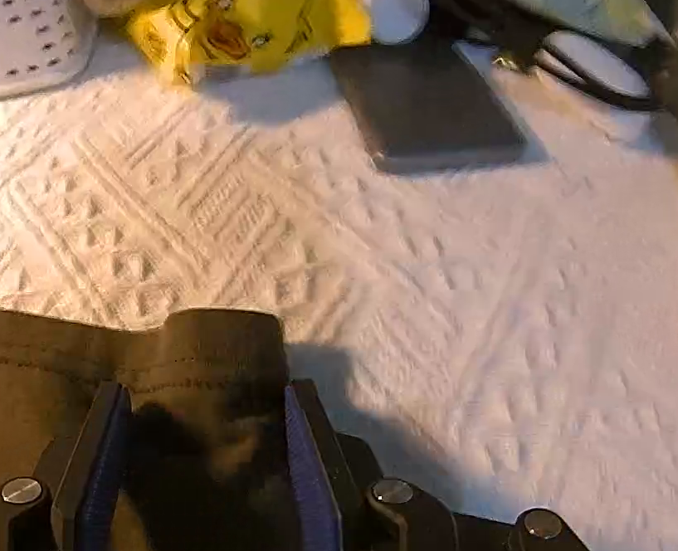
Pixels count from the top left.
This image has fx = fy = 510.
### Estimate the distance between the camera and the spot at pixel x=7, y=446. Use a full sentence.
Relative to the camera, the spot at pixel x=7, y=446 sits at a depth of 103 millimeters.

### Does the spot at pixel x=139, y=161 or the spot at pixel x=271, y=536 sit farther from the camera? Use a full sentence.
Checking the spot at pixel x=139, y=161 against the spot at pixel x=271, y=536, the farther from the camera turns out to be the spot at pixel x=139, y=161.

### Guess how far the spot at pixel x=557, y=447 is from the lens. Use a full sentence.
The spot at pixel x=557, y=447 has a depth from the camera of 127 millimeters.

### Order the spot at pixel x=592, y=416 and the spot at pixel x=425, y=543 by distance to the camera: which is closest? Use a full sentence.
Of the spot at pixel x=592, y=416 and the spot at pixel x=425, y=543, nearest the camera position is the spot at pixel x=425, y=543.

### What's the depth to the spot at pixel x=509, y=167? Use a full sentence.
Relative to the camera, the spot at pixel x=509, y=167 sits at a depth of 186 millimeters.

